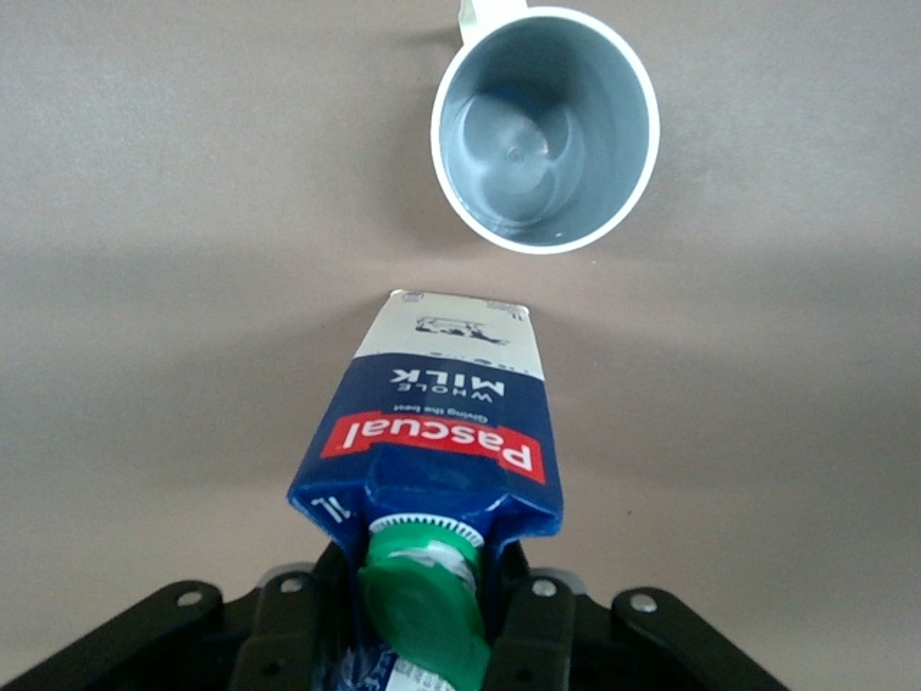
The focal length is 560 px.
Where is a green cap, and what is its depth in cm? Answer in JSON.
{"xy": [420, 608], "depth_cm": 11.8}
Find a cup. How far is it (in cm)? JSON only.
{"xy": [544, 114], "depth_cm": 28.3}
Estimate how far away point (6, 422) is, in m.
0.324
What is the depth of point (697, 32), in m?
0.277
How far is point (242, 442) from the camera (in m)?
0.330
